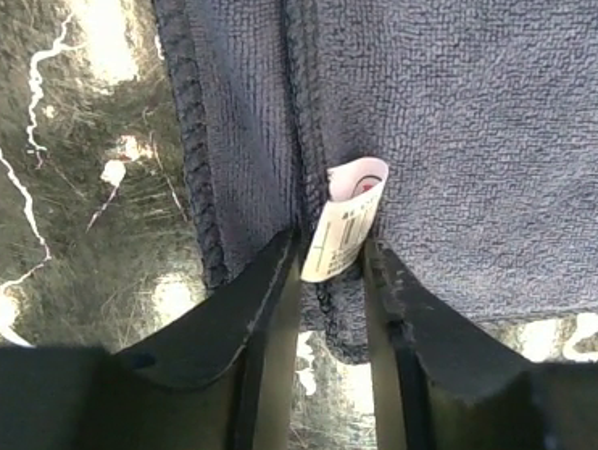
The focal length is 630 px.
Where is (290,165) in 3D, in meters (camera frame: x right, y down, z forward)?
(-0.002, -0.013, 0.133)

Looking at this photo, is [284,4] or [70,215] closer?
[284,4]

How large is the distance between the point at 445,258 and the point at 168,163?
0.07 meters

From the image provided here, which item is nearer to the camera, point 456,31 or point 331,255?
point 456,31

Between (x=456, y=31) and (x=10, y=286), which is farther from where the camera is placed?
(x=10, y=286)

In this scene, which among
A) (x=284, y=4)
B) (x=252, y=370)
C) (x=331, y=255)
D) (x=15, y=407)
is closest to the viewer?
(x=15, y=407)

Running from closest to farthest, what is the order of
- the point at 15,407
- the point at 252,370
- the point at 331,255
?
the point at 15,407, the point at 252,370, the point at 331,255

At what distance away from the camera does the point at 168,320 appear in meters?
0.17

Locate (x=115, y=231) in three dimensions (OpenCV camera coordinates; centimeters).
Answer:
(-4.2, 0.1, 14.7)

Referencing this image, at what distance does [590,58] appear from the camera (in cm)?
12.1

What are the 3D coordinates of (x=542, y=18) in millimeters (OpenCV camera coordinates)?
(47, -40, 116)

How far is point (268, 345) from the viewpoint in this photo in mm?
87

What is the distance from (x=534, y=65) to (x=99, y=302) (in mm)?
116

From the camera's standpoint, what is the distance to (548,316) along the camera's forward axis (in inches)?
6.53

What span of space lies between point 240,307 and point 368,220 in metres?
0.05

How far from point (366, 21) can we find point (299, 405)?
12.1cm

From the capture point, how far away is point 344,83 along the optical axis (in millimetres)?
123

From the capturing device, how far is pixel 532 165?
136mm

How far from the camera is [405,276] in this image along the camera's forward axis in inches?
4.45

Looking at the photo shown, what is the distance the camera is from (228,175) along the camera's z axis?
0.445 ft

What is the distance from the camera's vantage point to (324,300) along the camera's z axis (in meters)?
0.16

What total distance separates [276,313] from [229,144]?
4.6cm
